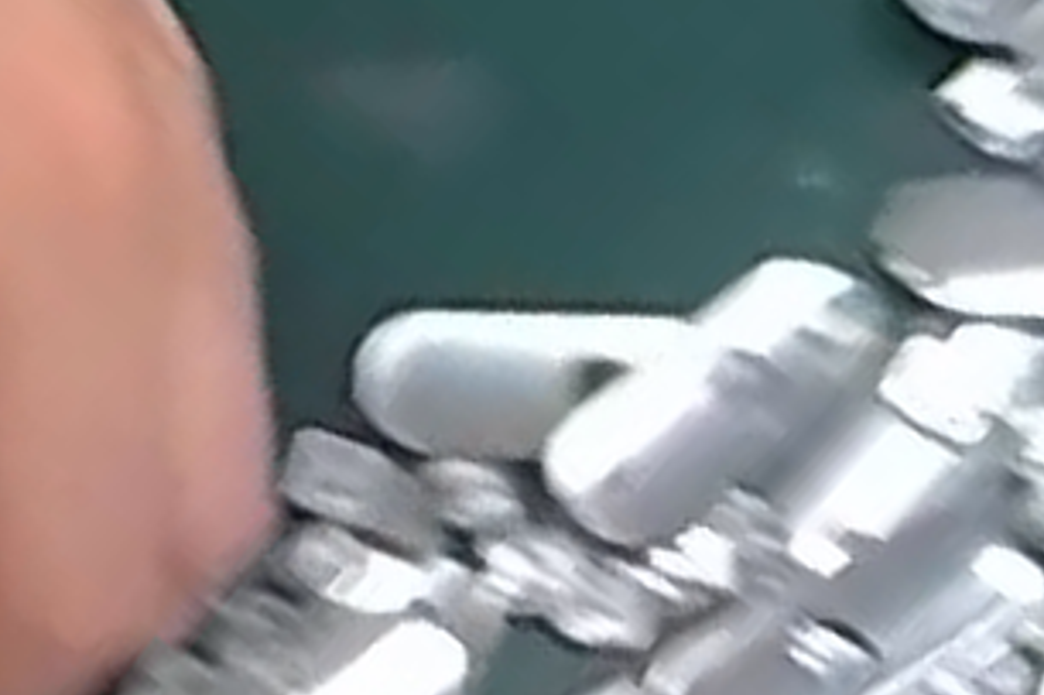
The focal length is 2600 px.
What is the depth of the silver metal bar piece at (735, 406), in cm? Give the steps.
Edges: (567, 522), (867, 285)
Actual size ≈ 4.7 cm
Size in pixels = √((867 − 567)² + (522 − 285)²) = 382 px
Distance = focal length × actual size / size in pixels = 2600 × 4.7 / 382 = 32.0 cm
